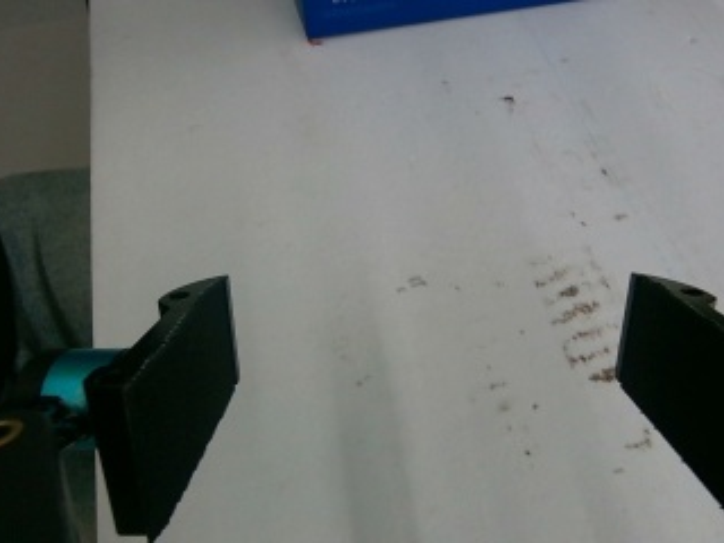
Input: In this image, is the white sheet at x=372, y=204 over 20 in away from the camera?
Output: No
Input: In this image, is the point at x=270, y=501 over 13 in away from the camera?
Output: No
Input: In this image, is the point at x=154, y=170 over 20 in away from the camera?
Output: No
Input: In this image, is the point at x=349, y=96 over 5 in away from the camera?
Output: Yes
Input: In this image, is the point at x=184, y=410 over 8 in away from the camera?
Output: No
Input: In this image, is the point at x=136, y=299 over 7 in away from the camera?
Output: Yes
